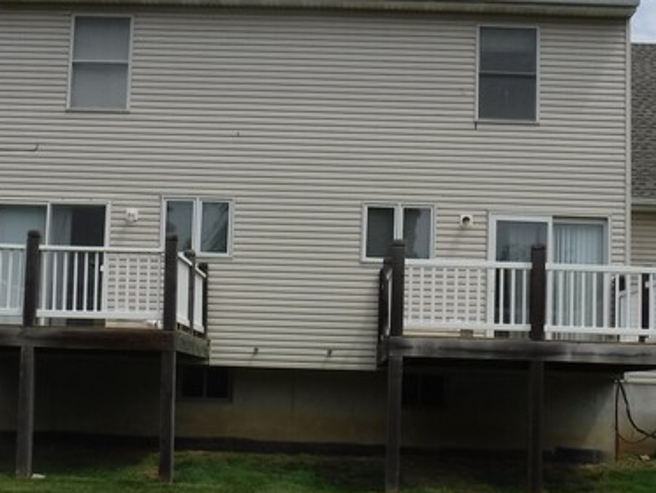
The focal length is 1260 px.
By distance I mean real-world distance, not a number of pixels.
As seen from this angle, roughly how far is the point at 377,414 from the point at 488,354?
3.36m

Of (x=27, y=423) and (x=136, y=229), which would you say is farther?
(x=136, y=229)

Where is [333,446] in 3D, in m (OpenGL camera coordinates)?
(0.07, -2.73, -17.23)

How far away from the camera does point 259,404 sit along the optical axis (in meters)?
17.4

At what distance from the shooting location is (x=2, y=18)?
17504 mm

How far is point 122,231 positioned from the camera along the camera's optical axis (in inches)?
676

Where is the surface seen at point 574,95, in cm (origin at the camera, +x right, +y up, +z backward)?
(335, 205, -1720)

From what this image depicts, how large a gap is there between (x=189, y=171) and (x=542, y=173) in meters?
4.81

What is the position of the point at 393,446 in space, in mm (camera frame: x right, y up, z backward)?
(735, -2256, -14247)

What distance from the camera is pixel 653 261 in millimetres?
18625

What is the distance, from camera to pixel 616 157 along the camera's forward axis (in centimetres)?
1712

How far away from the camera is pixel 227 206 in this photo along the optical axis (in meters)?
17.2

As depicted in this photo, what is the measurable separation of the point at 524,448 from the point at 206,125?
6.24 meters

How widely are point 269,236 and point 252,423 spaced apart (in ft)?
8.55

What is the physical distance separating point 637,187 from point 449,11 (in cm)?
406

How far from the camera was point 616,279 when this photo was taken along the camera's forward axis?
15.7 m

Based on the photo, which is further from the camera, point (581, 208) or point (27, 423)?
point (581, 208)

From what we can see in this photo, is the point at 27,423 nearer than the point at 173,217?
Yes

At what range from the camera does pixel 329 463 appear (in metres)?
16.3

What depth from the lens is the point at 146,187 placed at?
56.5 ft

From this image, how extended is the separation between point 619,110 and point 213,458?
283 inches
